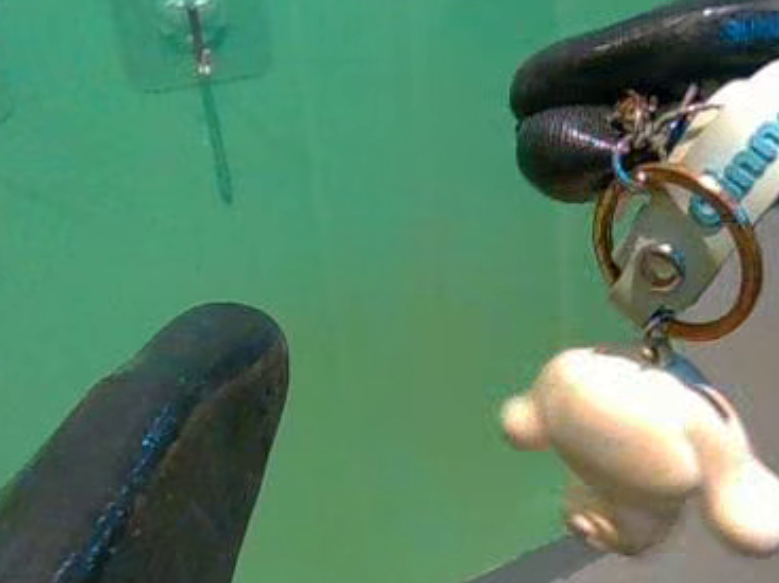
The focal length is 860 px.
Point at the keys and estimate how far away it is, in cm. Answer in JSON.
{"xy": [661, 412], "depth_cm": 13.1}
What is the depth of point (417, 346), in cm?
42.6
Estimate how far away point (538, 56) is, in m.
0.141
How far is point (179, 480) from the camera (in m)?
0.071
